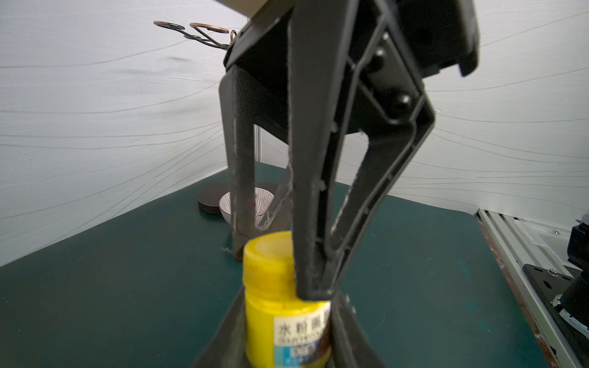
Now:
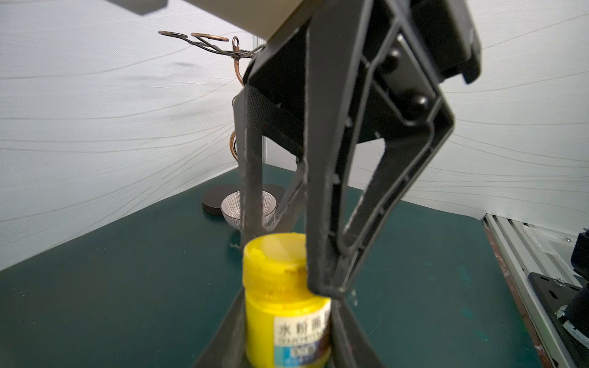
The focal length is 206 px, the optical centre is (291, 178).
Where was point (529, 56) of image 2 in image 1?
[519, 56]
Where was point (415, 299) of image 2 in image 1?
[417, 293]
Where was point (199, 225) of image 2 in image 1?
[196, 224]
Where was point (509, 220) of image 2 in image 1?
[500, 215]
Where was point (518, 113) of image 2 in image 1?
[509, 111]
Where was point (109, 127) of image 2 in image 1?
[100, 123]
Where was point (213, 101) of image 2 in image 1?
[207, 98]
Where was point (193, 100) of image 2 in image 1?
[188, 96]
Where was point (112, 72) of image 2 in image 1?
[103, 64]
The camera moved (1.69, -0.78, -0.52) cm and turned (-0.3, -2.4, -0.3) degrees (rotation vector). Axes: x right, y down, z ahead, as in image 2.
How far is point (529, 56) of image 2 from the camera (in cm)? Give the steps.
In image 1: (519, 56)
Lens distortion: small, but non-square pixels can throw off triangulation
Depth by eye ≈ 41.2 cm
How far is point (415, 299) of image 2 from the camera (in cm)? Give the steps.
In image 1: (417, 293)
Lens distortion: small, but non-square pixels can throw off triangulation
Depth by eye ≈ 30.7 cm
